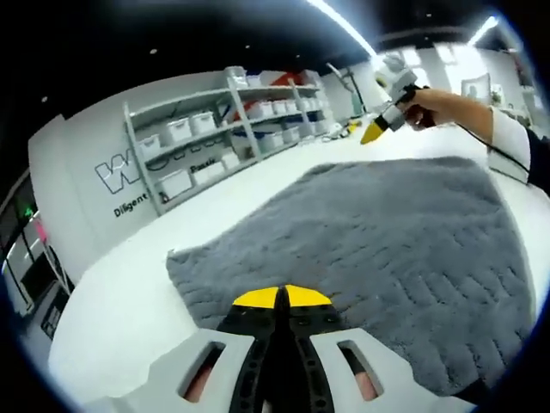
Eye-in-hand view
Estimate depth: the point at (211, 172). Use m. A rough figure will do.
The point at (211, 172) sits about 2.7 m away.
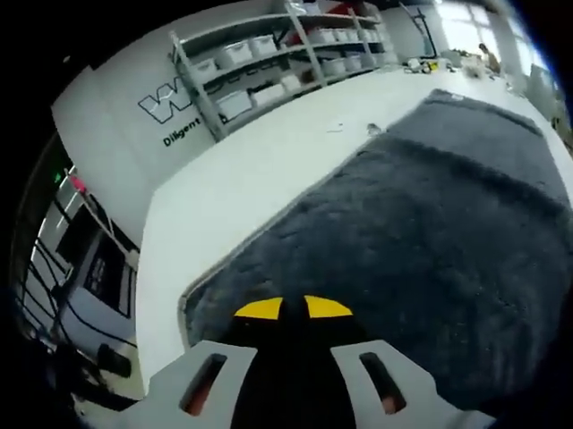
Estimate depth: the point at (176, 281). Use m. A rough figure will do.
The point at (176, 281) sits about 0.2 m away.
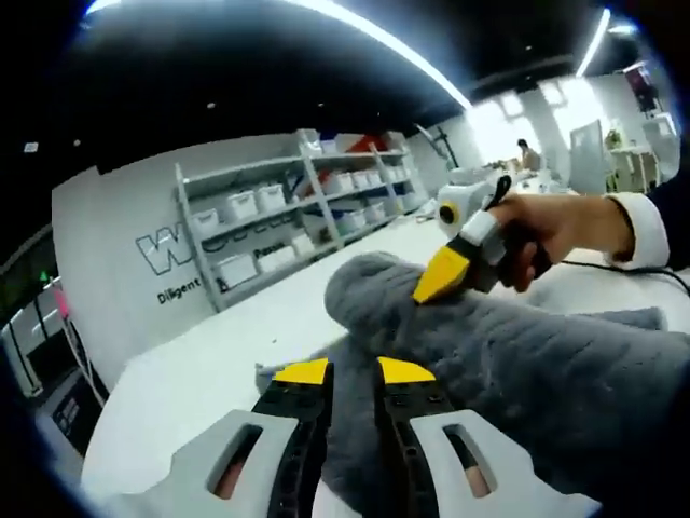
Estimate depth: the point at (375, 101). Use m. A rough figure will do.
The point at (375, 101) sits about 3.4 m away.
